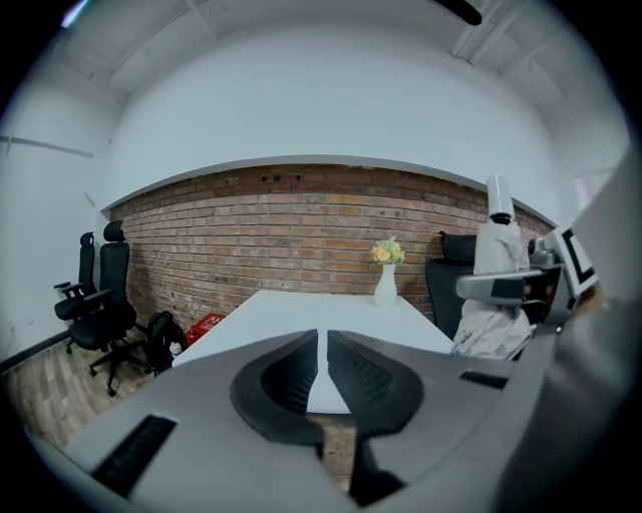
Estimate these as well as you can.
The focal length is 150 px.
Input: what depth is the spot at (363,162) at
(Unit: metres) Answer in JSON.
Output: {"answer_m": 0.645}
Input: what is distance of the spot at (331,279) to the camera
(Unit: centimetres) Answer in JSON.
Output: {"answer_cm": 81.0}
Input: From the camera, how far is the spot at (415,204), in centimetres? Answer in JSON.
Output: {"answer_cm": 73.5}
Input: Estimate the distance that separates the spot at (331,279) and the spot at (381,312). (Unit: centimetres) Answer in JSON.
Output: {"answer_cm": 31.0}
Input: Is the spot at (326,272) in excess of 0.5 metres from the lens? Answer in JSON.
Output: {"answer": true}
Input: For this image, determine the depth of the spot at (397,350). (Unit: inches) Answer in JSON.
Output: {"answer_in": 2.9}
